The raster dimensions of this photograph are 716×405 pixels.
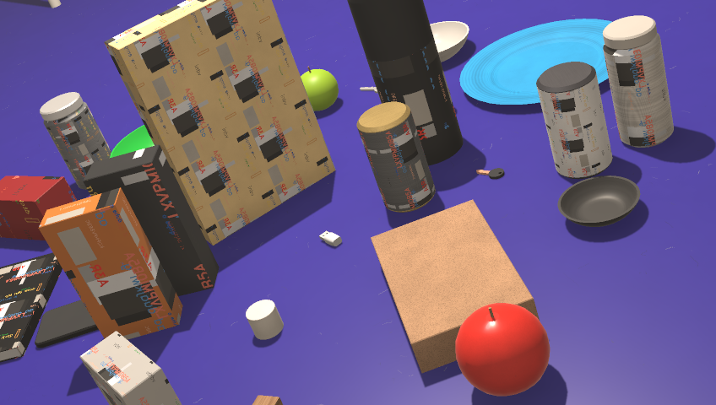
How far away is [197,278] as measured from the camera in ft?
3.646

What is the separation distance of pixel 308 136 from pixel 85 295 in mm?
359

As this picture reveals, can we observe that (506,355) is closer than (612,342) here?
Yes

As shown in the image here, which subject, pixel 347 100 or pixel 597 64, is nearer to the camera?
pixel 597 64

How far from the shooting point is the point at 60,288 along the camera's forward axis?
4.041 feet

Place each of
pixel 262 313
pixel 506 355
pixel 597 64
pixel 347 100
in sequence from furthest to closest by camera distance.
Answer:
pixel 347 100, pixel 597 64, pixel 262 313, pixel 506 355

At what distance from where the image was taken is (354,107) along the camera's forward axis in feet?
4.652

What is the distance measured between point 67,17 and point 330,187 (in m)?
1.442

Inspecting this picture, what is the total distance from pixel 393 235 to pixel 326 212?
183 millimetres

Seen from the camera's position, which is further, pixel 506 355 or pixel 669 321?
pixel 669 321

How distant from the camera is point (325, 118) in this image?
141.7 cm

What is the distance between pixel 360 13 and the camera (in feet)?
3.625

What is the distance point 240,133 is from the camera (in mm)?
1174

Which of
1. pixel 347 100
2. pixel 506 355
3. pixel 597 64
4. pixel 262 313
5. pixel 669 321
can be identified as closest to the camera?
pixel 506 355

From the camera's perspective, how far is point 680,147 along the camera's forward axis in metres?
1.063

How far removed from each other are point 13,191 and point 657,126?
903mm

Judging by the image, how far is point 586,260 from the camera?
0.947 m

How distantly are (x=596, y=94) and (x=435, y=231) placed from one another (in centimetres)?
23.5

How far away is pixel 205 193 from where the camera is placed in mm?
1173

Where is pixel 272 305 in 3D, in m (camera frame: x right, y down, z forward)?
(-0.093, 0.111, 1.001)

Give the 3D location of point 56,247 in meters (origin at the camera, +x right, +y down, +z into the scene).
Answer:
(-0.330, 0.049, 1.012)

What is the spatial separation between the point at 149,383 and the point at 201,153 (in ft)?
1.545

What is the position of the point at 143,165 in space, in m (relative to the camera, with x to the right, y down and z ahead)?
(-0.239, -0.041, 1.029)
